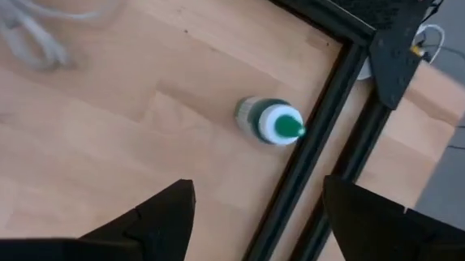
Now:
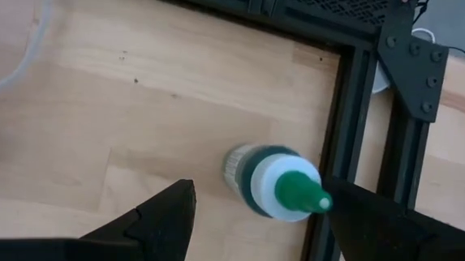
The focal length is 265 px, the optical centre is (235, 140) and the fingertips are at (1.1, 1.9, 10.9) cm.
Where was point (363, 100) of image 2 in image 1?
[349, 83]
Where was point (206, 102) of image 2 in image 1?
[234, 59]
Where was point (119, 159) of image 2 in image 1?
[164, 88]
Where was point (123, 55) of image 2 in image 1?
[180, 9]
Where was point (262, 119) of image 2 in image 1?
[272, 81]
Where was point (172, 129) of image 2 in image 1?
[206, 74]
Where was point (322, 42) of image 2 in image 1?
[331, 32]
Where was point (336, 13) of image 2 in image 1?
[348, 11]
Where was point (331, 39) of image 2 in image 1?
[338, 31]
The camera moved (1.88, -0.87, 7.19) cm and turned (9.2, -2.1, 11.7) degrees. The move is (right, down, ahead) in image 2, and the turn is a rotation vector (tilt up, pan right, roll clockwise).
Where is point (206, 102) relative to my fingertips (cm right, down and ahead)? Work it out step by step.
Match in image 1: (234, 59)
Lens distortion: small
Corrected for the turn = (234, 59) rotated by (-9.2, 2.1, -11.7) degrees = (232, 104)
Shift in x = 232 - 206 = 26 px
Pixels from centre = 232 - 235 = -3 px
Depth = (focal length * move right - pixels from centre * move ahead) / shift = (265 * 1.88 - (-3) * 7.19) / 26 = (498.2 - (-21.57)) / 26 = 519.77 / 26 = 20.0 cm
Right of the camera = (x - centre x) * depth / focal length = (206 - 235) * 20.0 / 265 = -2.2 cm
Down from the camera = (y - centre y) * depth / focal length = (102 - 140) * 20.0 / 265 = -2.9 cm
Offset = (right, down, depth) - fingertips = (-2.2, -2.9, 20.0) - (1.1, 1.9, 10.9) = (-3.3, -4.8, 9.1) cm
Between the fingers? no
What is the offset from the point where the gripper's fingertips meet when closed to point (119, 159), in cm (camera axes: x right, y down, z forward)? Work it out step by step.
Match in image 1: (164, 88)
Lens distortion: small
Corrected for the turn = (164, 88) rotated by (-9.2, 2.1, -11.7) degrees = (171, 145)
Shift in x = 171 - 119 = 52 px
Pixels from centre = 171 - 235 = -64 px
Depth = (focal length * move right - pixels from centre * move ahead) / shift = (265 * 1.88 - (-64) * 7.19) / 52 = (498.2 - (-460.16)) / 52 = 958.36 / 52 = 18.4 cm
Right of the camera = (x - centre x) * depth / focal length = (119 - 235) * 18.4 / 265 = -8.1 cm
Down from the camera = (y - centre y) * depth / focal length = (159 - 140) * 18.4 / 265 = 1.3 cm
Offset = (right, down, depth) - fingertips = (-8.1, 1.3, 18.4) - (1.1, 1.9, 10.9) = (-9.2, -0.6, 7.5) cm
Between the fingers? no
